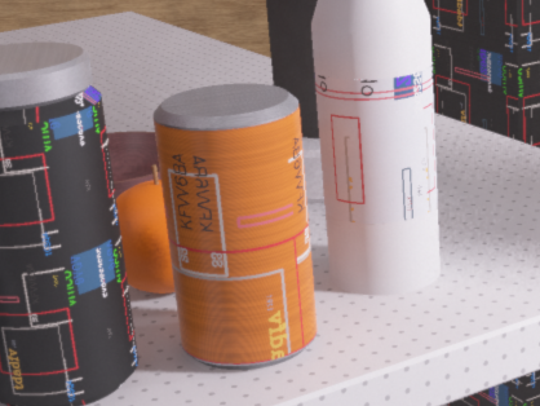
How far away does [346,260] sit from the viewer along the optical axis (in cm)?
67.0

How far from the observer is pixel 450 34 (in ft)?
6.582

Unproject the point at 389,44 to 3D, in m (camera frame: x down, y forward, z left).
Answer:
(-0.077, 0.626, -0.058)

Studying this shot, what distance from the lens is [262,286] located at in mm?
583

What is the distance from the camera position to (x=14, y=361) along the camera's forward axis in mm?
565

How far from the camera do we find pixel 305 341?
606 mm

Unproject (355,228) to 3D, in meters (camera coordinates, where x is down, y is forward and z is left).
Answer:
(0.013, 0.660, -0.044)

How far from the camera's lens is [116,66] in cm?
123.8

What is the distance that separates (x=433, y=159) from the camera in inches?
26.09

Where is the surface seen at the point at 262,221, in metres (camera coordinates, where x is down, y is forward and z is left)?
(0.008, 0.574, 0.003)

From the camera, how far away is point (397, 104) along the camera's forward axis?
2.086 ft

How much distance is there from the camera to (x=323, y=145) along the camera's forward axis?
2.173 ft
